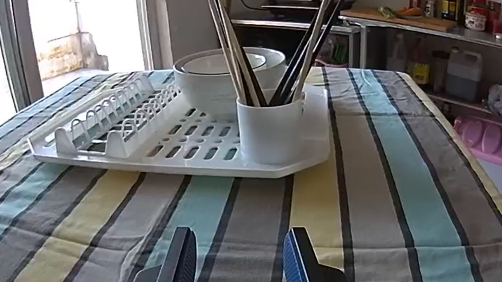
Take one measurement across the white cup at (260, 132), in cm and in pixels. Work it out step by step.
Physical span: about 6.2 cm
Endpoints: (239, 134), (300, 129)
Apparent span = sqrt((300 - 239)^2 + (134 - 129)^2) = 61 px
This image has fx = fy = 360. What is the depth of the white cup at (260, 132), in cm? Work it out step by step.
Depth = focal length * physical span / apparent span = 360 * 6.2 / 61 = 36.6 cm
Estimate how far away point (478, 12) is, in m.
1.25
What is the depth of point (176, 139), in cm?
45.0
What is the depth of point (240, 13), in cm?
174.8
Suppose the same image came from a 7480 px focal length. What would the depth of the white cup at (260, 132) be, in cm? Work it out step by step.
Depth = focal length * physical span / apparent span = 7480 * 6.2 / 61 = 760.3 cm
